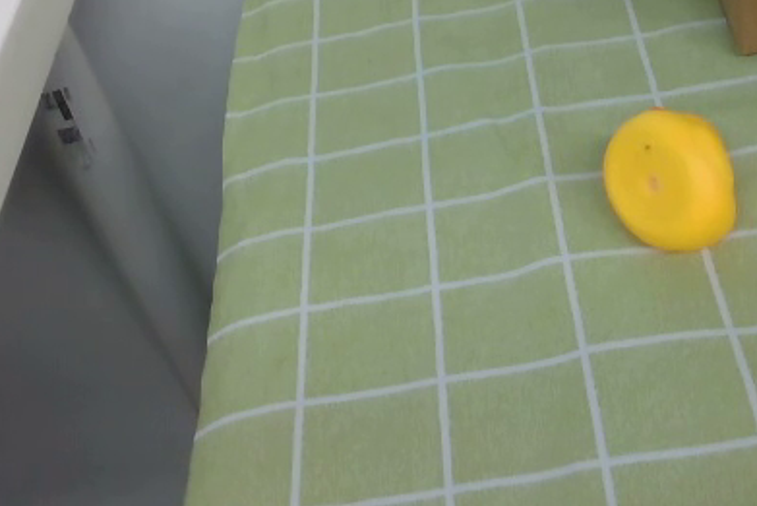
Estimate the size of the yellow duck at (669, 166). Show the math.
True span ~ 5.0 cm
Endpoints: (669, 111), (669, 251)
Apparent span = 251 - 111 = 140 px
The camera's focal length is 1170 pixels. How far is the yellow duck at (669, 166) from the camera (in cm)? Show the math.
Distance = focal length * true span / apparent span = 1170 * 5.0 / 140 = 41.8 cm
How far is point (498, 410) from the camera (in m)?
0.386
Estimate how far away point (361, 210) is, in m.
0.479
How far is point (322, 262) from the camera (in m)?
0.460
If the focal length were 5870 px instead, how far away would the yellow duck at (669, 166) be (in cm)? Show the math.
Distance = focal length * true span / apparent span = 5870 * 5.0 / 140 = 209.6 cm
